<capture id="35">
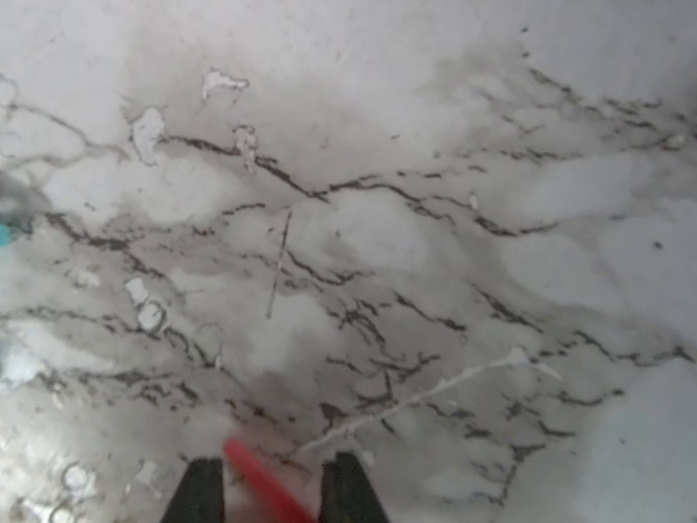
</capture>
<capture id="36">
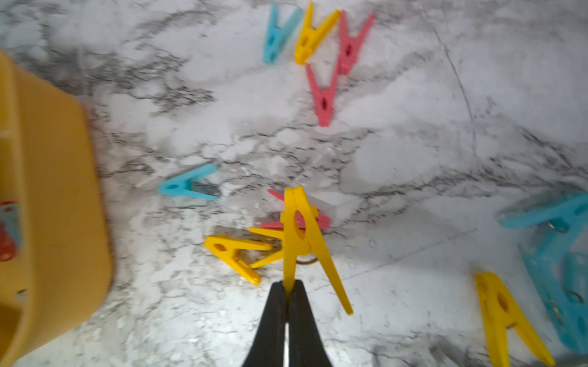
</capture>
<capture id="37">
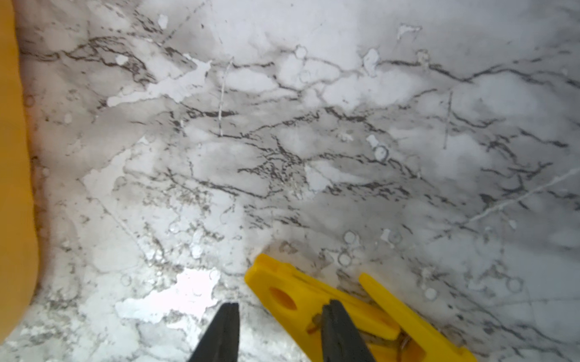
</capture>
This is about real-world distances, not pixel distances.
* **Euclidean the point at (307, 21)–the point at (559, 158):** 10.1 centimetres
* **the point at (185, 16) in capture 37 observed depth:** 11.1 centimetres
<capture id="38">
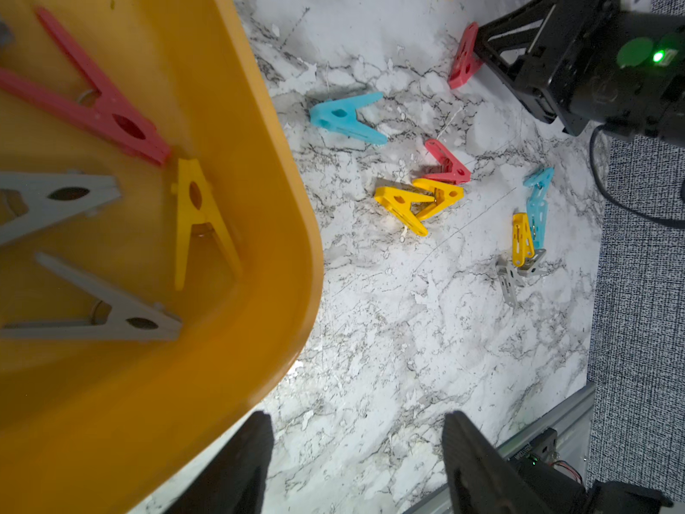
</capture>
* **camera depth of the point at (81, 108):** 10.9 centimetres
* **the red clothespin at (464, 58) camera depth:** 23.2 centimetres
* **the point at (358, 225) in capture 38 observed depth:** 19.8 centimetres
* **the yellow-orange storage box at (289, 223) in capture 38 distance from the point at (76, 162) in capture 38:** 8.7 centimetres
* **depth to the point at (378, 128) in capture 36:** 17.4 centimetres
